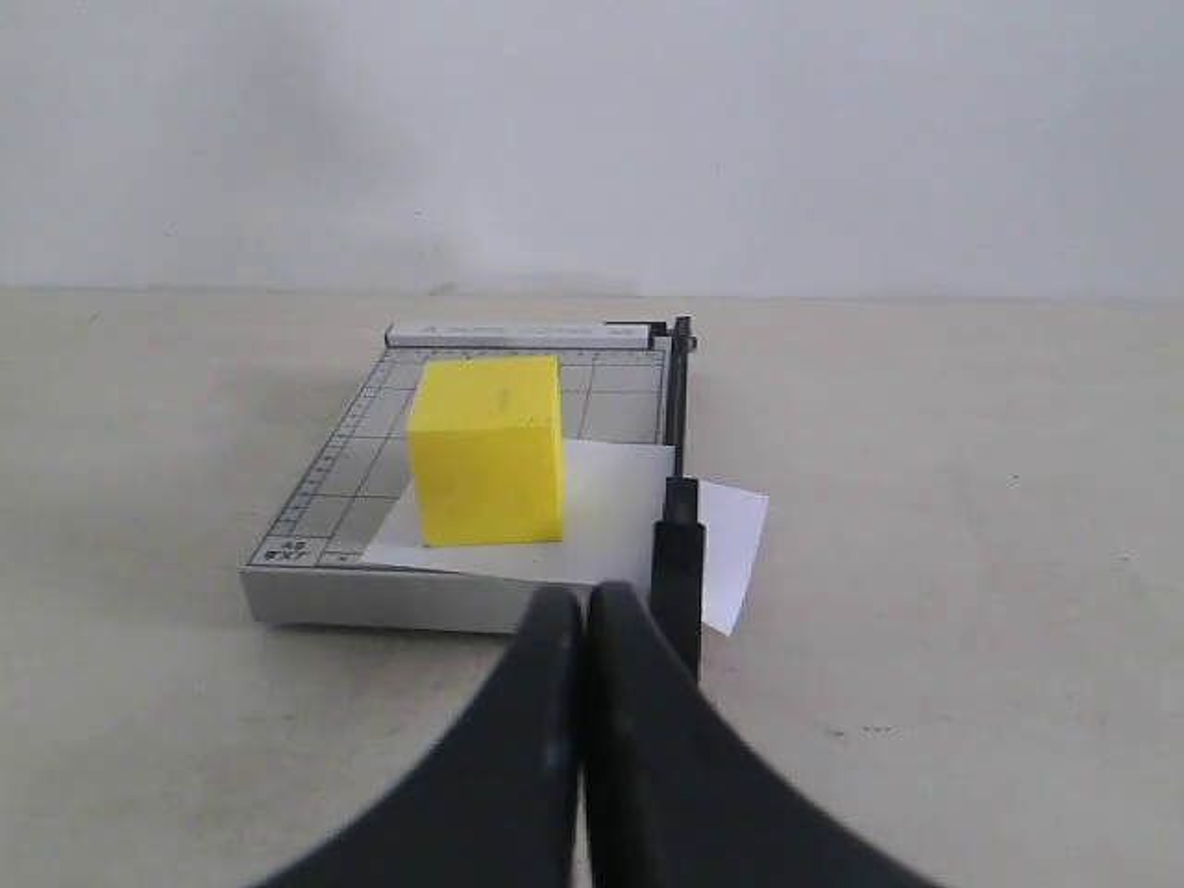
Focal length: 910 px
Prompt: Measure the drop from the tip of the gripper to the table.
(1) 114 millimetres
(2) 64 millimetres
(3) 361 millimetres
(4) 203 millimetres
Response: 4

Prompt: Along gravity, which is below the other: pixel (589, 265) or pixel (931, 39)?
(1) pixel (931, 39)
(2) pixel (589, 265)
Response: 2

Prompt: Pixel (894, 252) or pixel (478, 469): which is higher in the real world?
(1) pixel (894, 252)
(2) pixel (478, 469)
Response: 2

